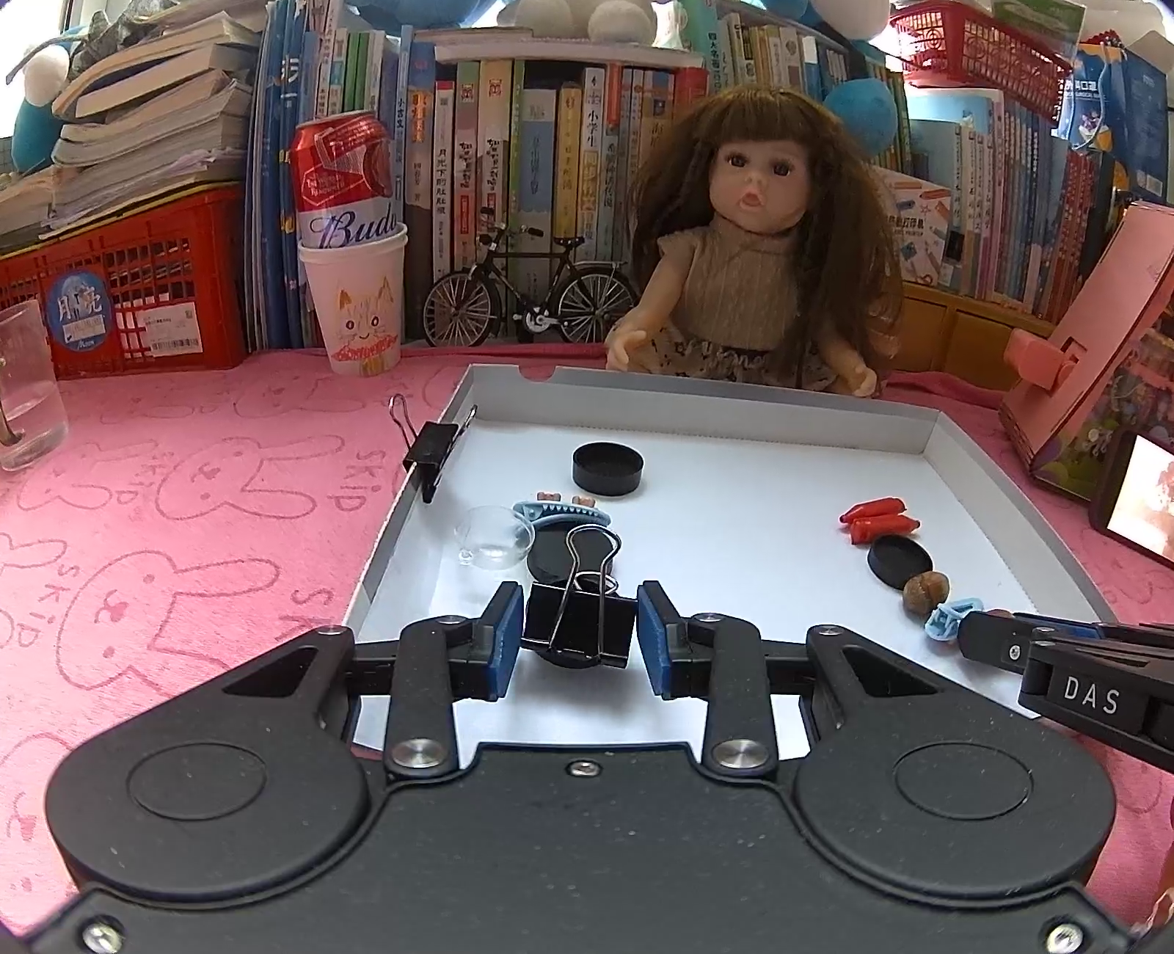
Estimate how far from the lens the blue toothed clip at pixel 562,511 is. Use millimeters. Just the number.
219
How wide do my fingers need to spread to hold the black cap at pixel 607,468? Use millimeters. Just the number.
32
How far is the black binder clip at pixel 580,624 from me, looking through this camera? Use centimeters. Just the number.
15.4
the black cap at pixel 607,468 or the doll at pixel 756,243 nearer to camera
black cap
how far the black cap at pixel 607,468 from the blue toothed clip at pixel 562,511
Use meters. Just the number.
0.047
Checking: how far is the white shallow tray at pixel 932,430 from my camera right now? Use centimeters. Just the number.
30.6
